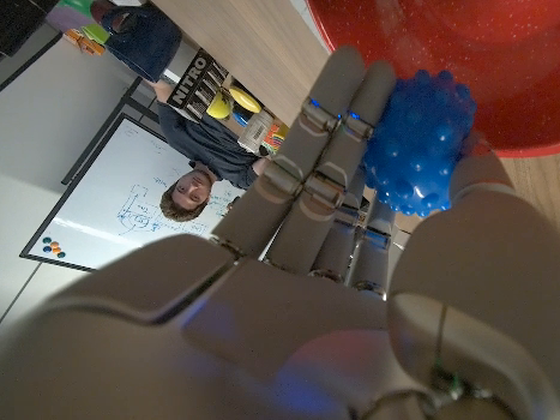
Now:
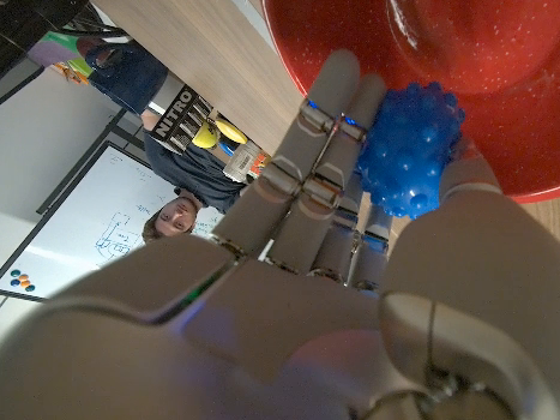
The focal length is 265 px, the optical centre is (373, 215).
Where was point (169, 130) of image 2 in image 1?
[185, 97]
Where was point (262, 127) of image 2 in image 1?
[277, 93]
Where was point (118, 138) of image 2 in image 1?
[132, 111]
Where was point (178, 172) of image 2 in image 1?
[192, 144]
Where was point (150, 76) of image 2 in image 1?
[164, 41]
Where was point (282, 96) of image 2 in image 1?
[299, 56]
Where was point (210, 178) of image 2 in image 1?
[223, 150]
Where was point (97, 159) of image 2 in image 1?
[114, 131]
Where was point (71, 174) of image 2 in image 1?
[91, 146]
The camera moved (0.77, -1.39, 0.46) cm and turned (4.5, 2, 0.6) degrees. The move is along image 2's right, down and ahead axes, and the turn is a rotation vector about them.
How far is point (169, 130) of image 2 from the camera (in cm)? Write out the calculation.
In image 1: (185, 97)
Lens distortion: small, but non-square pixels can throw off triangulation
Depth by eye ≈ 47.9 cm
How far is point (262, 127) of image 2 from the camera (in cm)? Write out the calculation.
In image 1: (277, 93)
Lens distortion: small, but non-square pixels can throw off triangulation
Depth by eye ≈ 39.2 cm
